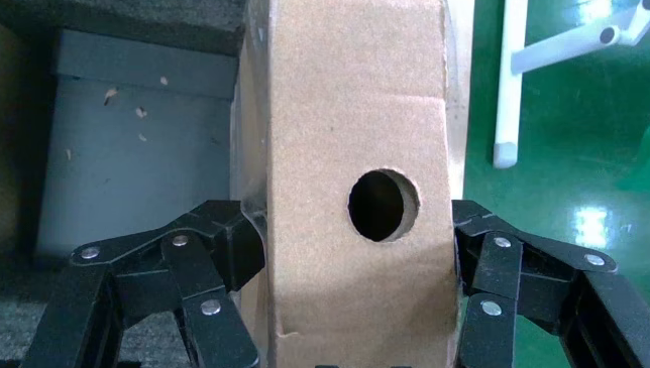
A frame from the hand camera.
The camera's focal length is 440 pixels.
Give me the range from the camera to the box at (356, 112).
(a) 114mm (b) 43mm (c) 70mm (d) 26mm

a

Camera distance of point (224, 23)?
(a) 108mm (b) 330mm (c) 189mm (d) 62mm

b

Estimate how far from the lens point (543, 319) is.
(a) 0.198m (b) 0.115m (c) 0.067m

b

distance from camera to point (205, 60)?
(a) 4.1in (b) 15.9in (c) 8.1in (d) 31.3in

b

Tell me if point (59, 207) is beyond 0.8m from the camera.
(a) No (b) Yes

a

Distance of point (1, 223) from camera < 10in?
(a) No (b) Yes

a

